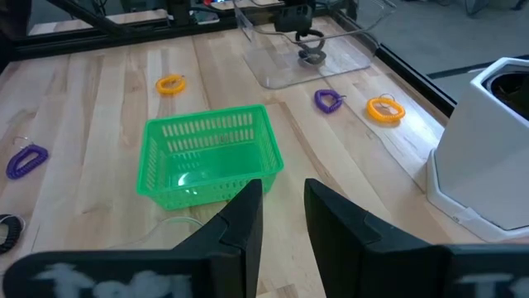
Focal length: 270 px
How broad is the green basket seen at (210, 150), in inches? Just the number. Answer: 5.9
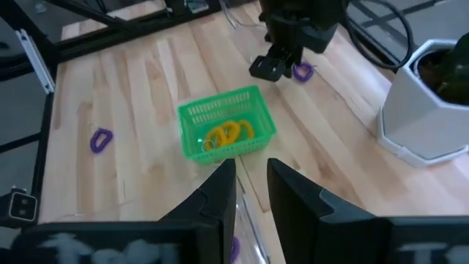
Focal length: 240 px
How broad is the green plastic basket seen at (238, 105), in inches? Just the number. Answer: 6.0
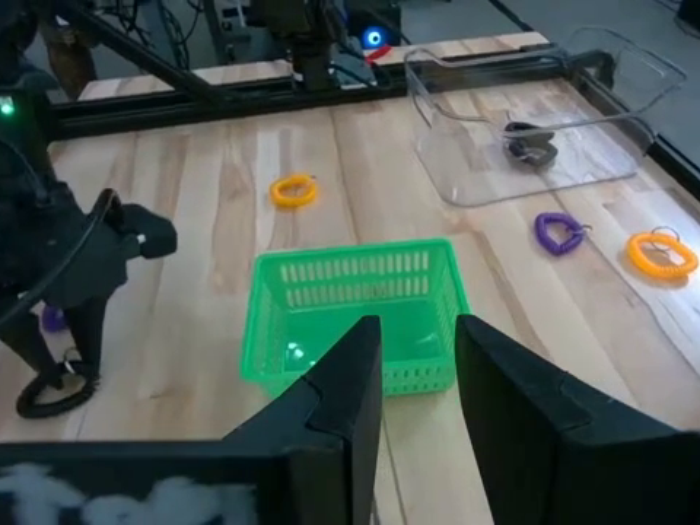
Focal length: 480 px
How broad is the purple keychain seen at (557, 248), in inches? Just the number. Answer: 1.8
